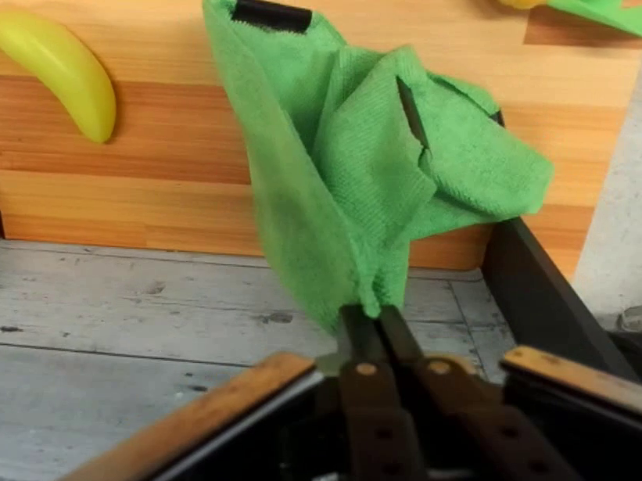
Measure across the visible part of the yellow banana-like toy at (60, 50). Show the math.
Physical span ≈ 3.2 cm
Opposite edges: (37, 77), (74, 36)
Span in the image = √((74 - 37)² + (77 - 36)²) = 55 px
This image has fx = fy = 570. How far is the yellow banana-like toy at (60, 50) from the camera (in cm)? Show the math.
Depth = focal length · physical span / span in the image = 570 · 3.2 / 55 = 33.2 cm
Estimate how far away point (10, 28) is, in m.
0.32
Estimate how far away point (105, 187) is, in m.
0.37
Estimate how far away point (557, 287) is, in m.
0.29
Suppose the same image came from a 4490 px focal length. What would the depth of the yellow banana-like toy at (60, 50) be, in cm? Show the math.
Depth = focal length · physical span / span in the image = 4490 · 3.2 / 55 = 261.2 cm
